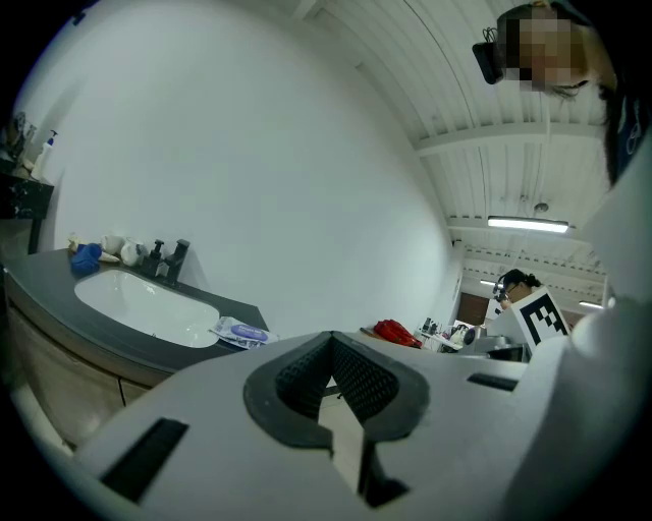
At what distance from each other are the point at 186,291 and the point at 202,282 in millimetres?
83

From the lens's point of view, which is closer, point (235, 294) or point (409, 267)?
point (235, 294)

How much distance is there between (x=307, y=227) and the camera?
0.809 m

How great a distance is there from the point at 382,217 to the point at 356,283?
0.584 meters

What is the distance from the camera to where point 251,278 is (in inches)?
26.39

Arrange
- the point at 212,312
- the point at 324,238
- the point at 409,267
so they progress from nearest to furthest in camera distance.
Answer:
1. the point at 212,312
2. the point at 324,238
3. the point at 409,267

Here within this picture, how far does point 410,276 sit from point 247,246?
1.687 m

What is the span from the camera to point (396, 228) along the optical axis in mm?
1354

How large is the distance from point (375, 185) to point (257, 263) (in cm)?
101.3

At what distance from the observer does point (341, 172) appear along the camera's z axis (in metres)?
0.898

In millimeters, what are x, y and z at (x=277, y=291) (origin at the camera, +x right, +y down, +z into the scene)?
(-257, 169, 758)

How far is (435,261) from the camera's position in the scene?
224.1 centimetres

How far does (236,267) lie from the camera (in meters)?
0.627

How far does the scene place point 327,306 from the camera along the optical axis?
0.969 metres

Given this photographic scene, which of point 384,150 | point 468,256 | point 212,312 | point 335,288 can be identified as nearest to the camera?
point 212,312

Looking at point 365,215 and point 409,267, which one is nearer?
point 365,215

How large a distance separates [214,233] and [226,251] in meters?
0.093

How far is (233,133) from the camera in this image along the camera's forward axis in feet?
1.673

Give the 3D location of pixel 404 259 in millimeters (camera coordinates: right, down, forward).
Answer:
(815, 13, 1523)

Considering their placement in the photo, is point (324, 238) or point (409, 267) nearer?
point (324, 238)

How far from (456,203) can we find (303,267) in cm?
295.9

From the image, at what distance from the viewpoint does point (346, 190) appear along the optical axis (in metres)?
0.939

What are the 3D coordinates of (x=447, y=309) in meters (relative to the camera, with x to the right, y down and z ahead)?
(2.710, 1.158, 2.861)
